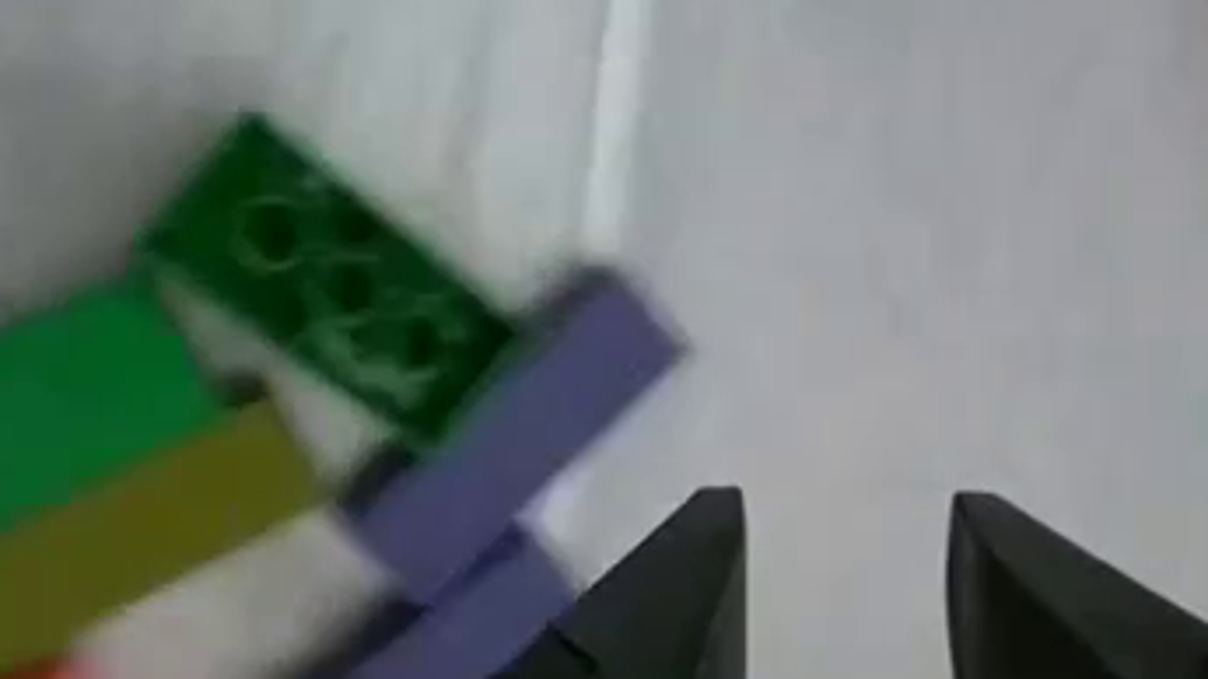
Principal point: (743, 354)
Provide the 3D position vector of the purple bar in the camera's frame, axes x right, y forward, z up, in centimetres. (-4.3, 22.8, -1.6)
